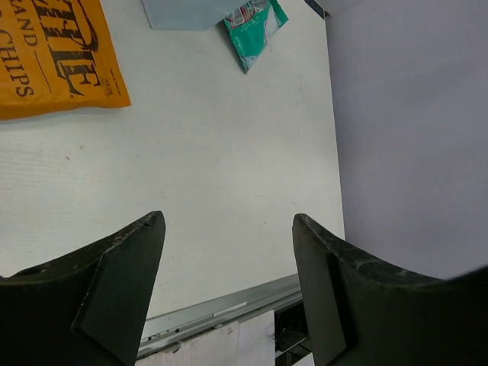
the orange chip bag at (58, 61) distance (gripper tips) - 255 millimeters.
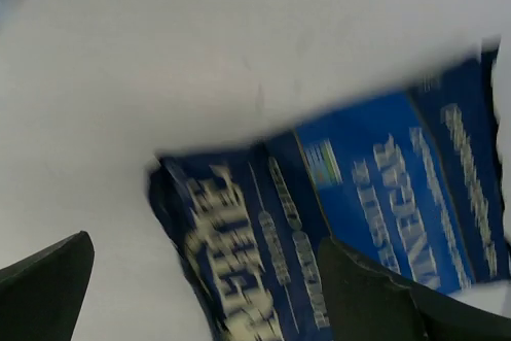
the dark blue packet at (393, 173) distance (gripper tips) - 116 millimeters.
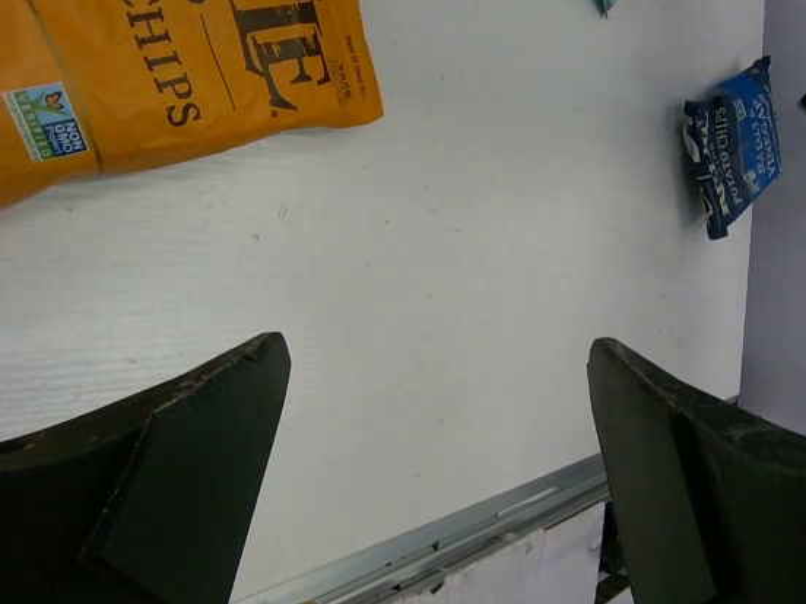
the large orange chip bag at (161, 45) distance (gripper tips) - 163 millimeters.
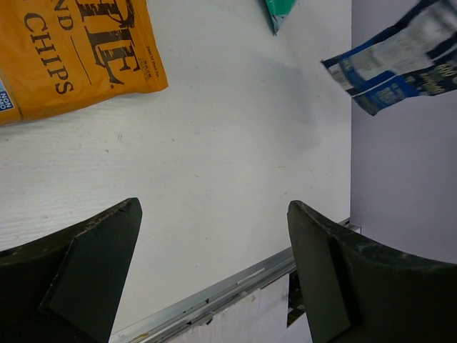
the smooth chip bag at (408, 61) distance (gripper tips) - 359 millimeters.
